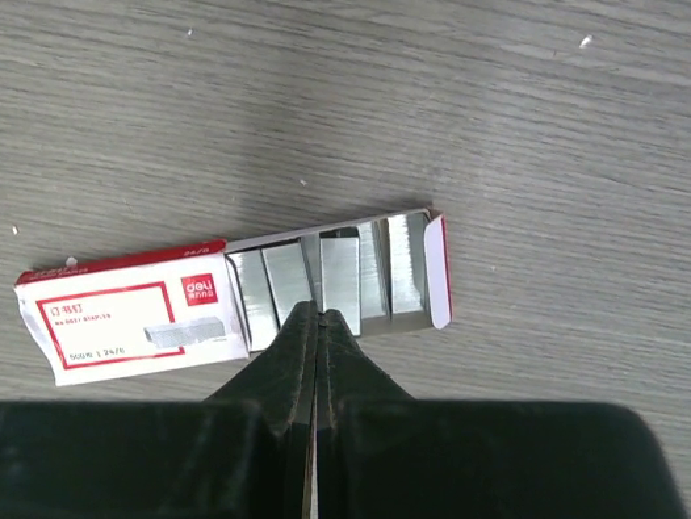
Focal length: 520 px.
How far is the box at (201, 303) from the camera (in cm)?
16.6
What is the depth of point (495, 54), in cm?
14.8
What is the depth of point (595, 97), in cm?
15.3
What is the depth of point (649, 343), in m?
0.186
